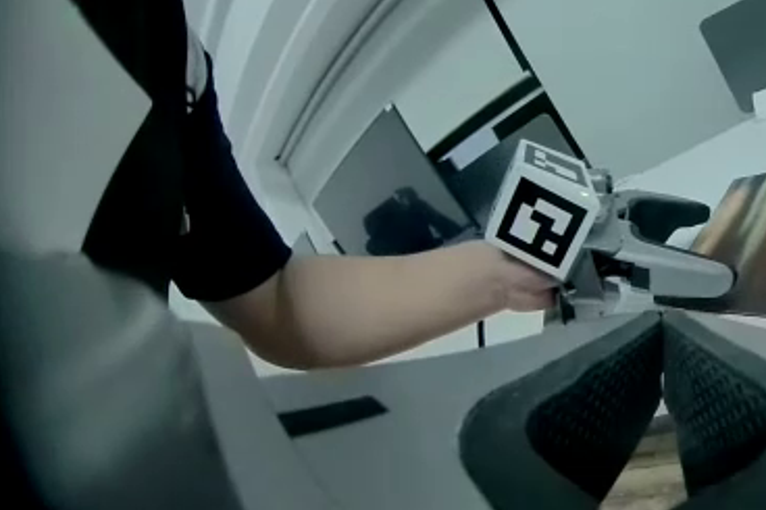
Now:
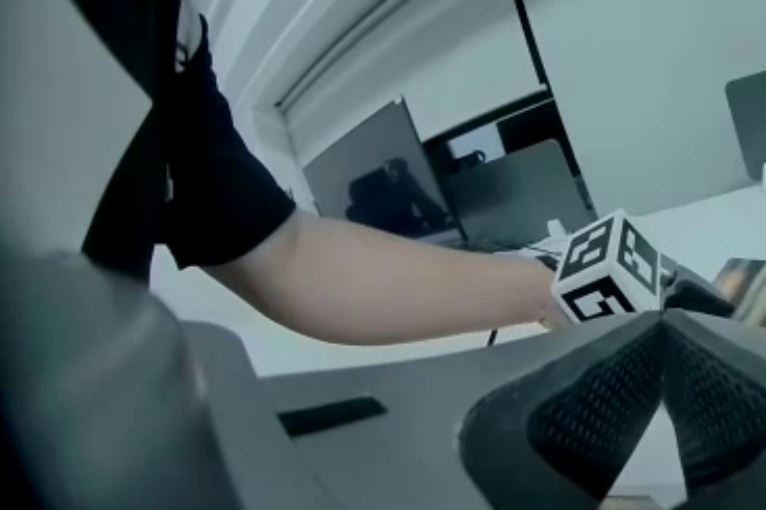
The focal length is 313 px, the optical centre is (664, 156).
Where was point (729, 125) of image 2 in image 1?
[711, 63]
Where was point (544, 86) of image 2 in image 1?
[528, 72]
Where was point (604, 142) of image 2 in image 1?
[597, 114]
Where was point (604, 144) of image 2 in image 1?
[598, 116]
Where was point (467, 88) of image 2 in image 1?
[455, 92]
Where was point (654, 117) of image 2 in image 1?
[640, 79]
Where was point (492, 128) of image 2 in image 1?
[488, 130]
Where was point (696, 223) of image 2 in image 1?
[697, 162]
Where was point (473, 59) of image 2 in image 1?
[455, 62]
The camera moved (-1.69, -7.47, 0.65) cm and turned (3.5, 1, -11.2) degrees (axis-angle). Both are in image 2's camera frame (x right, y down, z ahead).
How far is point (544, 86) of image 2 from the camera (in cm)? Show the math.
Match in image 1: (528, 72)
Lens distortion: too large to triangulate
Depth by eye ≈ 100.3 cm
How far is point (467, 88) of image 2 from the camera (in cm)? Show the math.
Match in image 1: (455, 92)
Lens distortion: too large to triangulate
Depth by eye ≈ 103.0 cm
